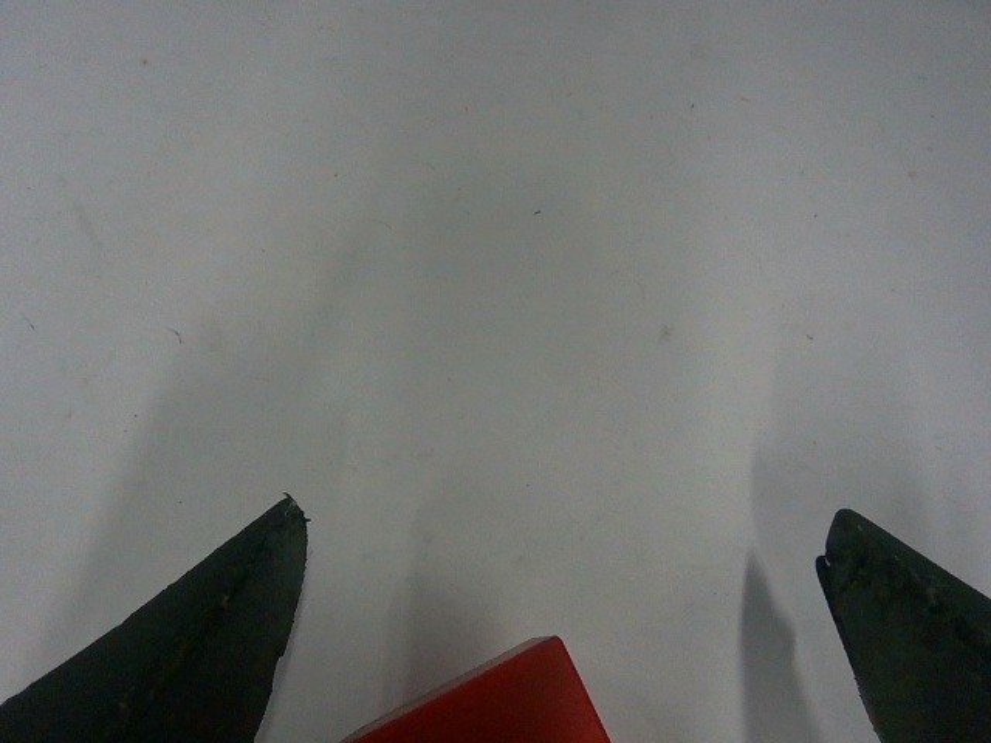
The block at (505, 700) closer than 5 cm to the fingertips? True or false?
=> True
